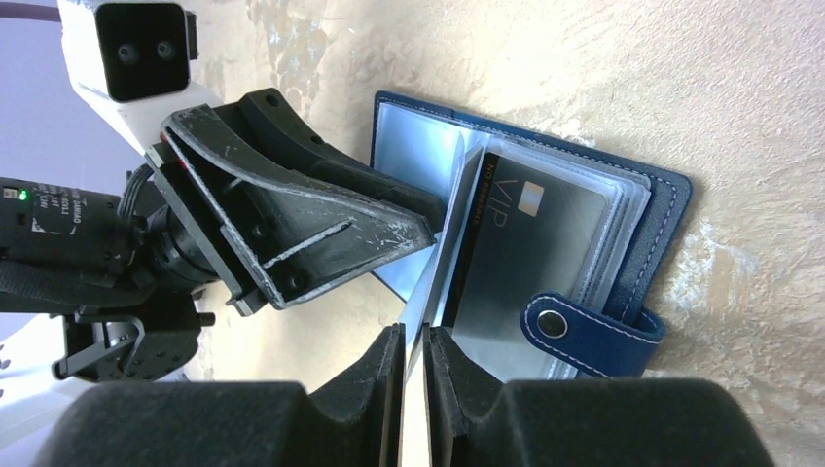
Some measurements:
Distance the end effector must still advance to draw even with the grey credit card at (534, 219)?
3.2 centimeters.
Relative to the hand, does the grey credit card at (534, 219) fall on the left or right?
Right!
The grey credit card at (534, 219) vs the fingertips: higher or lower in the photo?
In the photo, the grey credit card at (534, 219) appears higher than the fingertips.
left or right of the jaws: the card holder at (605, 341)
Right, judging by the image.
